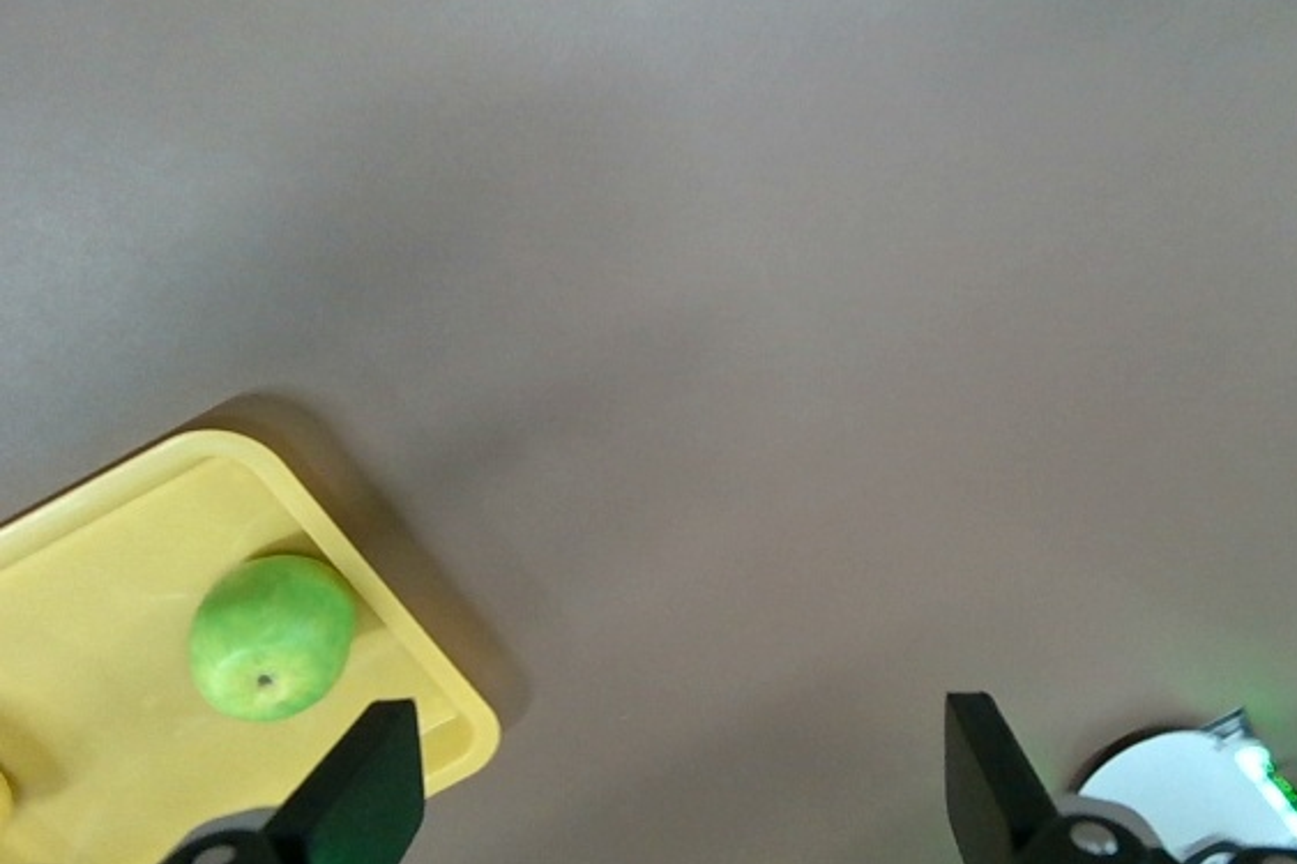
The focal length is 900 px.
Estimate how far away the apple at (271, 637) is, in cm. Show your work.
True size ~ 8.2 cm
Edges: (271, 556), (271, 720)
Size in the image = 720 - 556 = 164 px
Distance from the camera = focal length * true size / size in the image = 900 * 8.2 / 164 = 45.0 cm
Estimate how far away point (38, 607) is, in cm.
47.5
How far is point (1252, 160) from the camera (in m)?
0.509
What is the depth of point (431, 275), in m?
0.450
